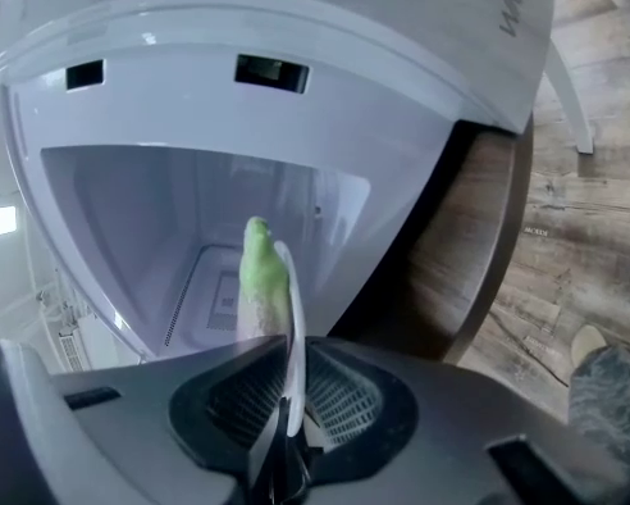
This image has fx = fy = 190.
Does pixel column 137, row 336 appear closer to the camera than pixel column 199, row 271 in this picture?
yes

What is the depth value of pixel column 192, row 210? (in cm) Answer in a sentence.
In camera coordinates, pixel column 192, row 210 has a depth of 31.7 centimetres.

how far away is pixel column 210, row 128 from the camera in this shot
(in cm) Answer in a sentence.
Judging by eye, pixel column 210, row 128 is 5.8 centimetres from the camera.

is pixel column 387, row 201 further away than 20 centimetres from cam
no

